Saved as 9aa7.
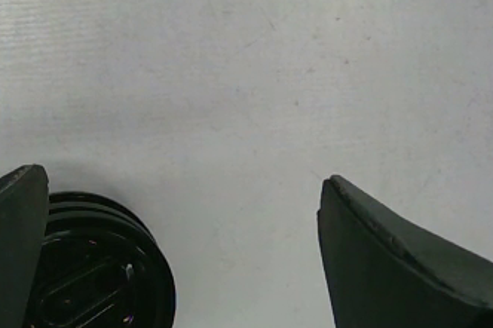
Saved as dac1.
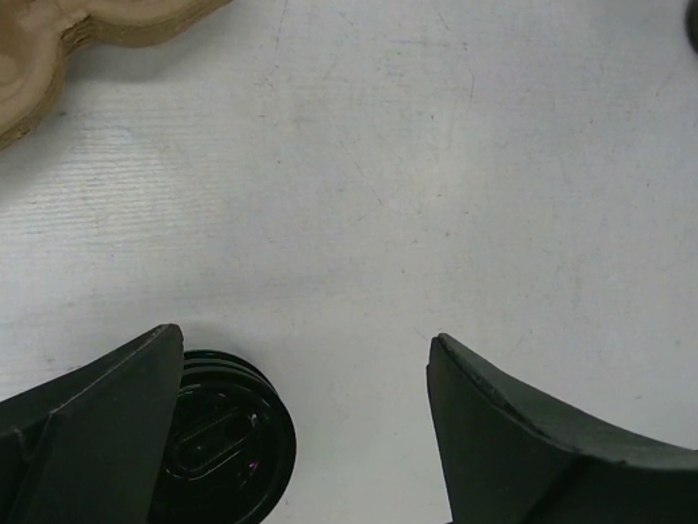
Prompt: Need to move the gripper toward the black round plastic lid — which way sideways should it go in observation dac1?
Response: left

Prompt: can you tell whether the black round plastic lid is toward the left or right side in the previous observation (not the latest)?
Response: left

